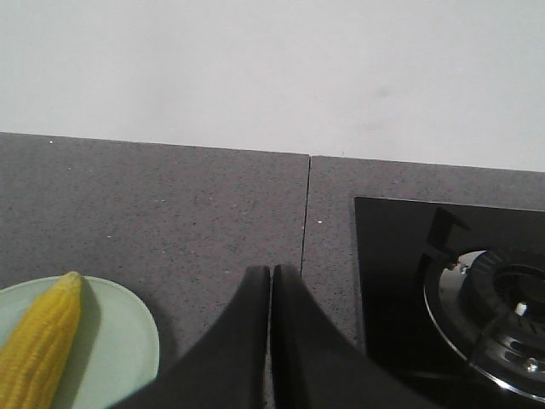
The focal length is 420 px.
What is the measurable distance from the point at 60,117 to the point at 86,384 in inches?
17.71

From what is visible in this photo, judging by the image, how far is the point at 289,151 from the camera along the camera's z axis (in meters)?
0.644

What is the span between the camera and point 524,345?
0.348m

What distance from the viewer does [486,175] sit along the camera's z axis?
1.983 ft

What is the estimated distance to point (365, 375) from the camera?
0.068 meters

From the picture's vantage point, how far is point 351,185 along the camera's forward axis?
0.578 meters

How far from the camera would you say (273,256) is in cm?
46.3

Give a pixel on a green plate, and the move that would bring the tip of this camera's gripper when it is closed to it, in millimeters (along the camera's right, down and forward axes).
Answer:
(128, 342), offset (-122, 99, 239)

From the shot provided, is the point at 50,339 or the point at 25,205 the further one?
the point at 25,205

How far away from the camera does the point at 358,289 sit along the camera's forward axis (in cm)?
42.8

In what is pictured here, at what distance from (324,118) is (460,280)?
28.9cm

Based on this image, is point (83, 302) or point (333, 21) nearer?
point (83, 302)

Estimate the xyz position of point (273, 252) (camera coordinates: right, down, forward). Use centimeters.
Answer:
(0.1, 7.0, 46.8)

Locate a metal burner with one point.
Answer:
(493, 315)

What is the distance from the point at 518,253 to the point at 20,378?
0.440 m

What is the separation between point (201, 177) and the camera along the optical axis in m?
0.585

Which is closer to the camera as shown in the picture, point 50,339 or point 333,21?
point 50,339

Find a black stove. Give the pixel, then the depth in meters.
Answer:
(400,282), 0.430 meters

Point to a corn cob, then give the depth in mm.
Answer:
(43, 345), 311 mm

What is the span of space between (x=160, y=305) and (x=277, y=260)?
12.8 cm

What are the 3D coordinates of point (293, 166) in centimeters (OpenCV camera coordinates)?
(3.0, -3.3, 61.3)
